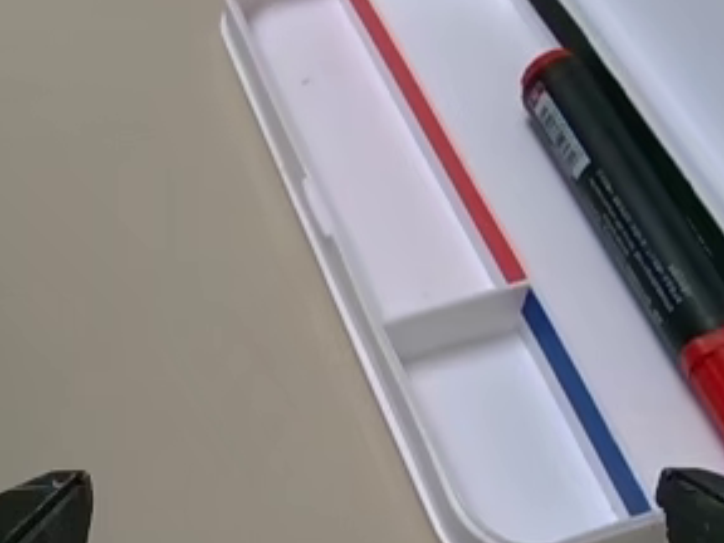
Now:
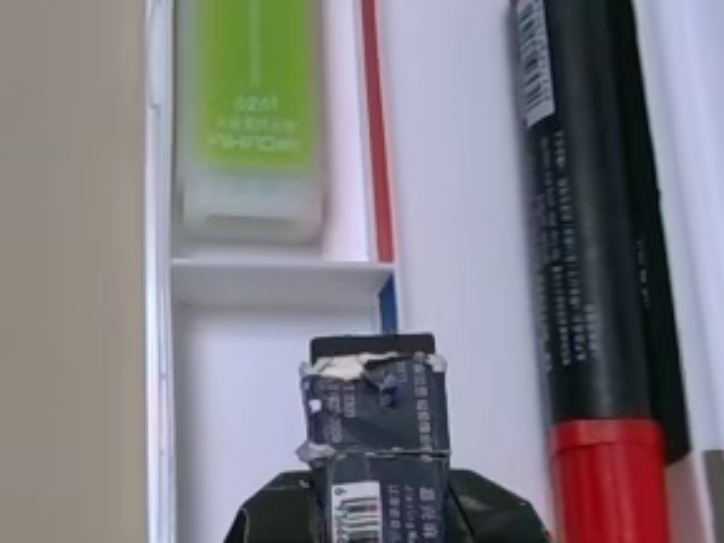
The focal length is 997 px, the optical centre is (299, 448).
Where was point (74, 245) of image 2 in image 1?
[300, 351]
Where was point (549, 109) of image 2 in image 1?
[586, 161]
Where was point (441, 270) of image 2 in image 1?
[555, 286]
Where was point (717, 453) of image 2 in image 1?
out of view
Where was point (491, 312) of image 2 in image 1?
[602, 301]
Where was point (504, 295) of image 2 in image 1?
[606, 288]
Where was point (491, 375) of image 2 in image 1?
[621, 341]
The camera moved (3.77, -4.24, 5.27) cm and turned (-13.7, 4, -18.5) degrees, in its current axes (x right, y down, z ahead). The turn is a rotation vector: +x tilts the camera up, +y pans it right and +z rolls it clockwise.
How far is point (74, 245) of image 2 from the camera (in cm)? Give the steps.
Match in image 1: (300, 351)
Lens distortion: small
With the camera's turn undone = (300, 351) rotated by (13.7, -4, 18.5) degrees = (302, 98)
Parallax in x = 302 - 74 = 228 px
Pixels from centre = 302 - 299 = 3 px
Depth = (focal length × move right - pixels from centre × move ahead) / parallax = (997 × 3.77 - 3 × 5.27) / 228 = (3758.69 - 15.81) / 228 = 3742.88 / 228 = 16.4 cm
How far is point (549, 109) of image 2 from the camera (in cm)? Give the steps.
Match in image 1: (586, 161)
Lens distortion: small
With the camera's turn undone = (586, 161) rotated by (13.7, -4, 18.5) degrees = (656, 0)
Parallax in y = 0 - 109 = -109 px
Pixels from centre = 0 - 448 = -448 px
Depth = (focal length × move down - pixels from centre × move ahead) / parallax = (997 × (-4.24) - (-448) × 5.27) / (-109) = (-4227.28 - (-2360.96)) / (-109) = -1866.32 / (-109) = 17.1 cm
